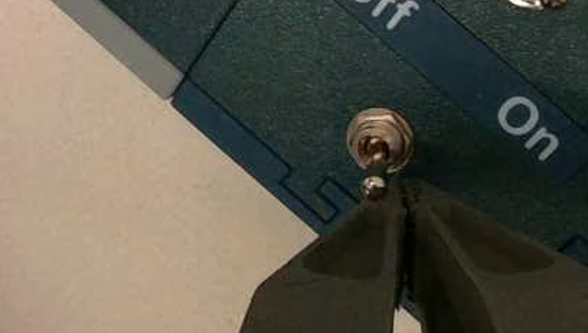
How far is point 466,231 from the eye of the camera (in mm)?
104

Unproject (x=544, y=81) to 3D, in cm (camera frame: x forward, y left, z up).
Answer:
(13.2, -5.7, 1.9)

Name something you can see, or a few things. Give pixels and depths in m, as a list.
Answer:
- bottom switch (379, 143): 0.150 m

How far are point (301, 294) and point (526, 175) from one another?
80 millimetres

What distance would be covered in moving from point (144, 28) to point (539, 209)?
0.364 ft

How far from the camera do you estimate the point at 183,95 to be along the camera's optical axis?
168mm

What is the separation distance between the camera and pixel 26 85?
0.987ft

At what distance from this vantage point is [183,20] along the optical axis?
160 millimetres

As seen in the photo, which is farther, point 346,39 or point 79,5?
point 79,5

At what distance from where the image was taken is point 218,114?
16.6 cm

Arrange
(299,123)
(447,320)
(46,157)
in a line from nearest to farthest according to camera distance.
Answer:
(447,320) → (299,123) → (46,157)

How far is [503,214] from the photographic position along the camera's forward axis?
0.147 metres

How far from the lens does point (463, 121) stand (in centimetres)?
14.2

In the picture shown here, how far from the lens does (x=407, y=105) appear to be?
146 mm

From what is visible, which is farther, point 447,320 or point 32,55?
point 32,55

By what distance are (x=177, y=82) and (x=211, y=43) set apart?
16 mm

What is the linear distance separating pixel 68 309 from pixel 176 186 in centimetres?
10.6

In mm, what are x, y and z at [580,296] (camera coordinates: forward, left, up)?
(79, -38, -17)
